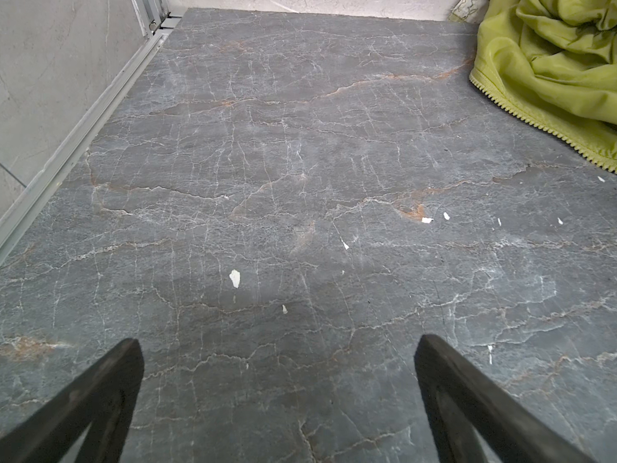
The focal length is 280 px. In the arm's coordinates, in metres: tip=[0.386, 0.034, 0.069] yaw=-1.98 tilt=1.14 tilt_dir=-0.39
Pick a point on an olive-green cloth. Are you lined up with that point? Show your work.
Olive-green cloth: pixel (578, 64)
Going straight down, the gripper lands at: (280, 387)
Gap right in the image ≈ 0.249 m
Gap up in the image ≈ 0.205 m
Image right, in the arm's axes = (cos(yaw), sin(yaw)) = (cos(-1.98), sin(-1.98)) = (-0.398, -0.917)
Image up, in the arm's axes = (-sin(yaw), cos(yaw)) = (0.917, -0.398)
Move = gap right × image right + gap up × image up = 0.249 × (-0.398, -0.917) + 0.205 × (0.917, -0.398) = (0.089, -0.310) m
Target = tip + move = (0.386, 0.034) + (0.089, -0.310) = (0.475, -0.276) m
Length of the move = √(0.089² + (-0.310)²) = 0.323 m
Lined up (within 0.02 m)? 0.323 ≥ 0.02, so no
